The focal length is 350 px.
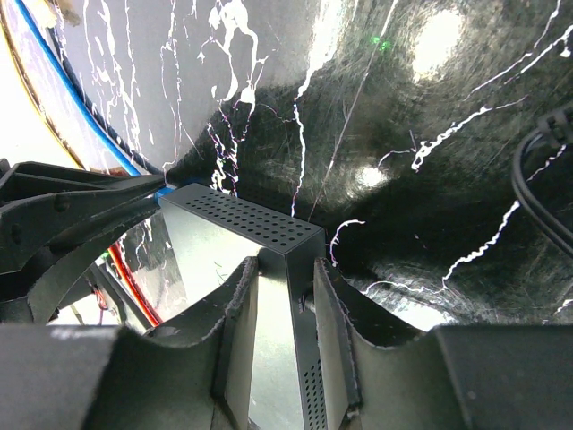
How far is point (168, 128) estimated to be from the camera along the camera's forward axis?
8.22 inches

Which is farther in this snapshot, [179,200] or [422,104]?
[179,200]

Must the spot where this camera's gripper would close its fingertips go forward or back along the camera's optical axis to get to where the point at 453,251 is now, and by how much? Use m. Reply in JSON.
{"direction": "back", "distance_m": 0.037}

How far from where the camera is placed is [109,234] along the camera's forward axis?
0.642 ft

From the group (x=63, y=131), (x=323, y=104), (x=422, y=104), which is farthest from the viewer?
(x=63, y=131)

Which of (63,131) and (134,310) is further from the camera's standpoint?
(134,310)

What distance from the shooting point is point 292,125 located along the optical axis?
13.9 centimetres

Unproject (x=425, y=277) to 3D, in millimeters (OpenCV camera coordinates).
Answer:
(48, 21, 124)

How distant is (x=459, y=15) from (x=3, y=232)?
0.160 m

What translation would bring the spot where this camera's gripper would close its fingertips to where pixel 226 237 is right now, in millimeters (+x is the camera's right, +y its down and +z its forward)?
(-27, -11, 10)

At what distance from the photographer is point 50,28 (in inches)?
10.93

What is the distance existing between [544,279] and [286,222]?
0.094 meters

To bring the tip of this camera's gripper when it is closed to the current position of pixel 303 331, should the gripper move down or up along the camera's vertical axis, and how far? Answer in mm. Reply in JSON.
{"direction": "down", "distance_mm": 32}

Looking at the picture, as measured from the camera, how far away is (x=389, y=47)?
0.328 ft

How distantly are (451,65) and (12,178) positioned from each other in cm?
20.2

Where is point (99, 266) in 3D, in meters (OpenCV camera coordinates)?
(-0.284, 0.071, 0.520)

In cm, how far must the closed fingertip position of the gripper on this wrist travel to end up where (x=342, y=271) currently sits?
2.5

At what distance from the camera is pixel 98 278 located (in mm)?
536

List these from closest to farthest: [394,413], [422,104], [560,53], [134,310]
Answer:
1. [394,413]
2. [560,53]
3. [422,104]
4. [134,310]

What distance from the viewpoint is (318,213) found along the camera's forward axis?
149 mm

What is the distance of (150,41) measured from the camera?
0.185 metres

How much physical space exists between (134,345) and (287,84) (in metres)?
0.115

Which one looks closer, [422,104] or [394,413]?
[394,413]

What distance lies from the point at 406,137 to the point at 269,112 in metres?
0.061

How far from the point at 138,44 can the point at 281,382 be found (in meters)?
0.200

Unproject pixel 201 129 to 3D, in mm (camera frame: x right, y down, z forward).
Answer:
(-46, -47, 184)

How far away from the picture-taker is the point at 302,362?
165 mm
